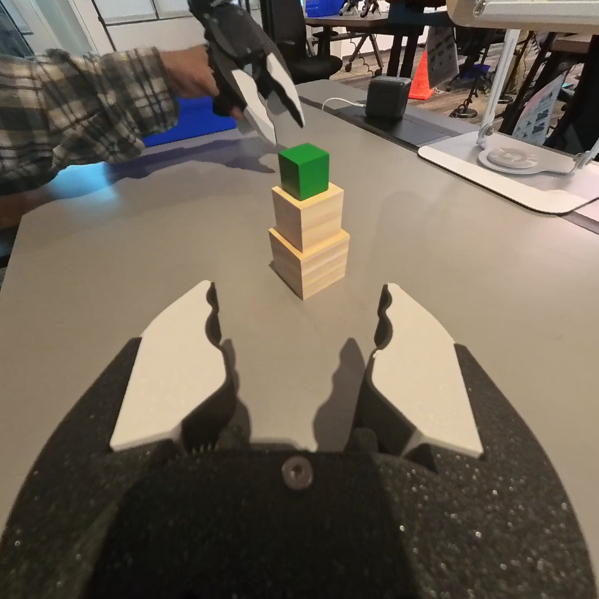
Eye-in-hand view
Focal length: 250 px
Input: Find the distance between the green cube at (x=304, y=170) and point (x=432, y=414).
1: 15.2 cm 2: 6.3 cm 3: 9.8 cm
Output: 1
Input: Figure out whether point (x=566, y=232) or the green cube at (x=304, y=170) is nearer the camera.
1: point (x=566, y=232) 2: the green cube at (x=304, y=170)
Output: 2
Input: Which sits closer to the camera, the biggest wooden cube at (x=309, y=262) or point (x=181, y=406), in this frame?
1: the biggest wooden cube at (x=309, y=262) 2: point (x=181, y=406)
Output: 2
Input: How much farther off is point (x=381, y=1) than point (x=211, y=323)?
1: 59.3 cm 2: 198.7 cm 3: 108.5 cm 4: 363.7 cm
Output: 2
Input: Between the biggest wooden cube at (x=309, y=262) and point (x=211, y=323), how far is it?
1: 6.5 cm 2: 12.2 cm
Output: 2
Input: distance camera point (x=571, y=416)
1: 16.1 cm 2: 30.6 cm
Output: 1
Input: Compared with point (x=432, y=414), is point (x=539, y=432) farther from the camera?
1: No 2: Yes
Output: 2
